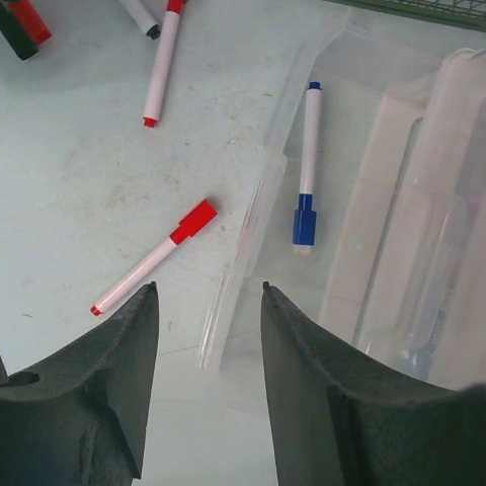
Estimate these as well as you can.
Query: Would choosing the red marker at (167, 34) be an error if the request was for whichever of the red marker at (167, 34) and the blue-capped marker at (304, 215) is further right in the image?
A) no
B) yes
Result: B)
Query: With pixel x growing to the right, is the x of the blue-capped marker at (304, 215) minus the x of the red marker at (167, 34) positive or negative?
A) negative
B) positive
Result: B)
